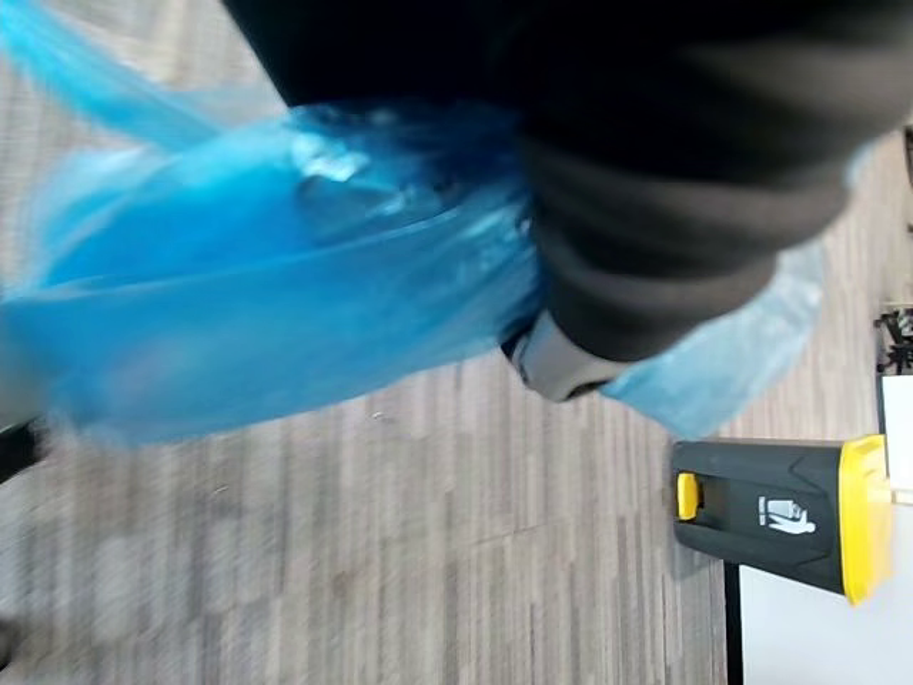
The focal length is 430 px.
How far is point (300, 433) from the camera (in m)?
0.614
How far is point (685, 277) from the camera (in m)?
0.064
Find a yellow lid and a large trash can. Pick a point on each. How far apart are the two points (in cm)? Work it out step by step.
Yellow lid: pixel (866, 513), depth ≈ 94.9 cm
Large trash can: pixel (791, 510), depth ≈ 99.6 cm
Offset across the image ≈ 13.4 cm
Depth offset = 99.6 - 94.9 = 4.7 cm
Total distance = sqrt(offset across the image^2 + depth offset^2) = sqrt(13.4^2 + 4.7^2) = 14.2 cm
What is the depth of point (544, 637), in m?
0.916
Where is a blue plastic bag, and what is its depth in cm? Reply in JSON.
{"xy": [223, 278], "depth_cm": 8.6}
